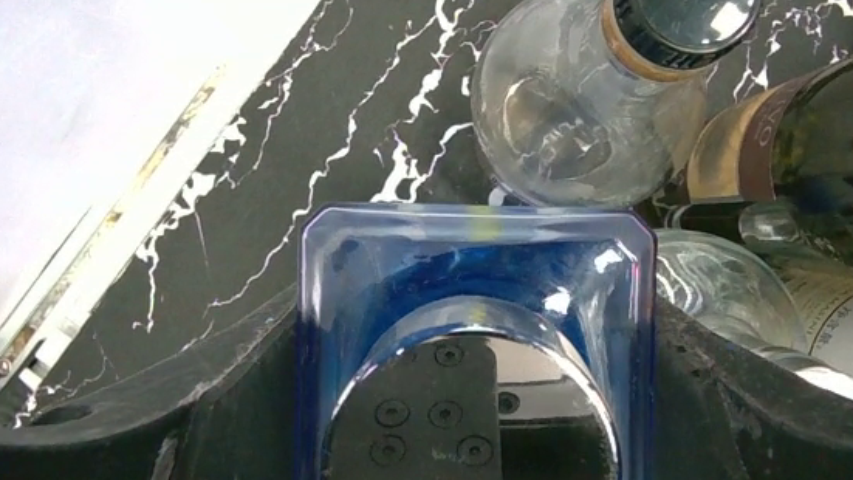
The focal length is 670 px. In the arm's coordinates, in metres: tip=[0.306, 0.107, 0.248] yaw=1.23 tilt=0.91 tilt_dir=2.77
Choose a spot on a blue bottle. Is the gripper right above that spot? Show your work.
Blue bottle: pixel (519, 277)
Spot straight below the gripper: (475, 287)
Gap right in the picture ≈ 0.007 m
Gap up in the picture ≈ 0.006 m
Picture right, in the arm's axes = (cos(yaw), sin(yaw)) = (cos(1.23), sin(1.23)) = (0.334, 0.942)
Picture up, in the arm's axes = (-sin(yaw), cos(yaw)) = (-0.942, 0.334)
Move = gap right × picture right + gap up × picture up = 0.007 × (0.334, 0.942) + 0.006 × (-0.942, 0.334) = (-0.003, 0.009) m
New position = tip + move = (0.306, 0.107) + (-0.003, 0.009) = (0.303, 0.116) m
Distance to move = √((-0.003)² + 0.009²) = 0.009 m
Lined up (within 0.02 m)? 0.009 < 0.02, so yes
